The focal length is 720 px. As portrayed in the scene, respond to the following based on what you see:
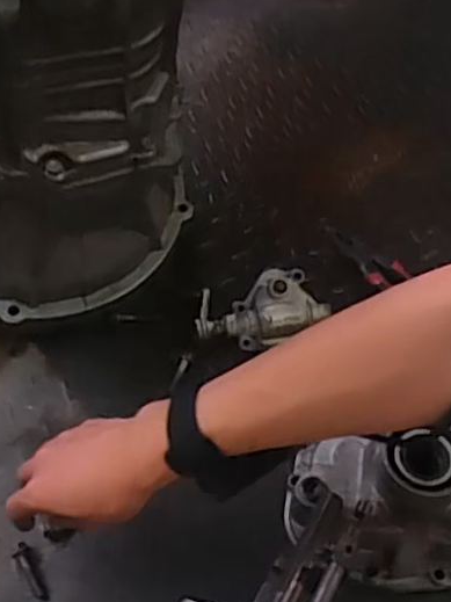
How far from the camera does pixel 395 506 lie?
551 millimetres

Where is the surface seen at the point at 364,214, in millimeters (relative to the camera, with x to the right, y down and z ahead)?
(170, -106, 879)

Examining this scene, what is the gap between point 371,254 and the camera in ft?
2.64

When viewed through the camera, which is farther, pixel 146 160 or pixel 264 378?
pixel 146 160

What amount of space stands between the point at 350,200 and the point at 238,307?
0.25m

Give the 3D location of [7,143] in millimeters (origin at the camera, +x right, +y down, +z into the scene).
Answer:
(-164, -119, 556)

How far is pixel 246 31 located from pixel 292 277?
481 millimetres

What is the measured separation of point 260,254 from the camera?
80.8cm

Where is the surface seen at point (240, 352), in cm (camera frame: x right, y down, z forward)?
(1.5, 5.1, 71.9)

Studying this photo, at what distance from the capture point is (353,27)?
1111mm

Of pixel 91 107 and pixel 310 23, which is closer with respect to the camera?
pixel 91 107

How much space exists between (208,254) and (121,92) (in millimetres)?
288

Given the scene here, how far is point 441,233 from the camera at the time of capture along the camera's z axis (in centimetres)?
82.7

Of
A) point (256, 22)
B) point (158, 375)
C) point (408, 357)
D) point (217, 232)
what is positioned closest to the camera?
point (408, 357)

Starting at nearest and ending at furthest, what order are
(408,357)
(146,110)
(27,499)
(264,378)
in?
(408,357) < (264,378) < (27,499) < (146,110)

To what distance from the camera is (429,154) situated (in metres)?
0.90

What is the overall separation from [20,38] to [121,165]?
14.5 centimetres

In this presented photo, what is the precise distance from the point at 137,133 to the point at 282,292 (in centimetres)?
22.1

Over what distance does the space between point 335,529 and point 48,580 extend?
24.8cm

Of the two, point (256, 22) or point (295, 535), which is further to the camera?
point (256, 22)

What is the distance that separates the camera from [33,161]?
56.9cm

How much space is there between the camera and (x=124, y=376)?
723 millimetres

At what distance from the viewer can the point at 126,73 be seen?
1.726ft
